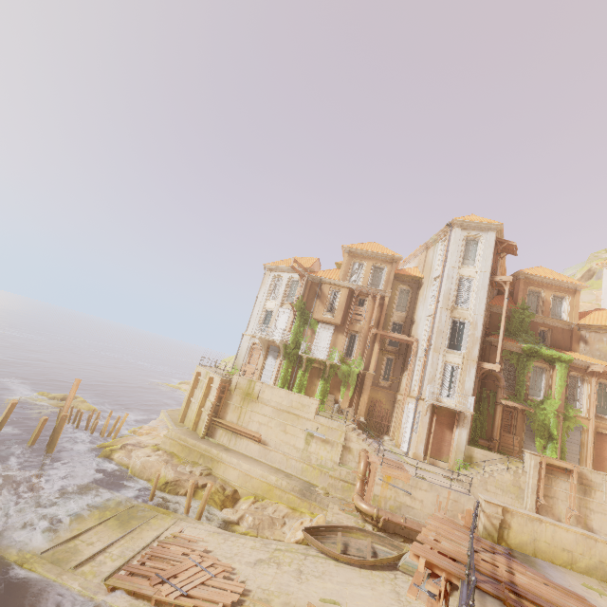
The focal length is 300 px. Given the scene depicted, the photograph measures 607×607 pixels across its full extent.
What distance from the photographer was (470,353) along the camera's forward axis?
24.3 metres

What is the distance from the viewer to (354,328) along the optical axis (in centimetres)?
3067

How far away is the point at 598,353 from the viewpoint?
2673cm

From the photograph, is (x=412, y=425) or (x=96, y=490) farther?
(x=412, y=425)

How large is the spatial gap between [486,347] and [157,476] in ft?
90.6

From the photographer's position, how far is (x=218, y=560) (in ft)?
47.9

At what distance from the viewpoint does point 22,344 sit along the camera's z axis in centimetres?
7012

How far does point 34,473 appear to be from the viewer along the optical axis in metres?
19.3

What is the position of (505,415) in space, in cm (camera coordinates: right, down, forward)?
(1683, 934, 2522)

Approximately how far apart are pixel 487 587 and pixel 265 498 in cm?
1712

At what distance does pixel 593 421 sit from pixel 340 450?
67.6ft

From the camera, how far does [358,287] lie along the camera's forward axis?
1241 inches

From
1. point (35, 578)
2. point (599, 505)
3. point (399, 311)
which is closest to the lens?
point (35, 578)

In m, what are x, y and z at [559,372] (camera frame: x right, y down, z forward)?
(21.21, 5.71, 25.19)

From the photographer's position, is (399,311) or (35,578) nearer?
(35,578)

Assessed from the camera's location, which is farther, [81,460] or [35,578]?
[81,460]

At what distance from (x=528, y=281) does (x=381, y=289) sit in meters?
14.3

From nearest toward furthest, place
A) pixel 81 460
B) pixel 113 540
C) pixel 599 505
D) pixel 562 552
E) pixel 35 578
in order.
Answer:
pixel 562 552 < pixel 35 578 < pixel 113 540 < pixel 599 505 < pixel 81 460

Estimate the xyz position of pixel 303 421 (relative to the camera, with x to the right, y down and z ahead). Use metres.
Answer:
(-0.04, 9.26, 23.80)

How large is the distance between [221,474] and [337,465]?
8.58 metres

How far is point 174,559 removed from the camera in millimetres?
13977

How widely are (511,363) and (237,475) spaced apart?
24.4m

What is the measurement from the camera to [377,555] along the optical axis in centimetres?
1592
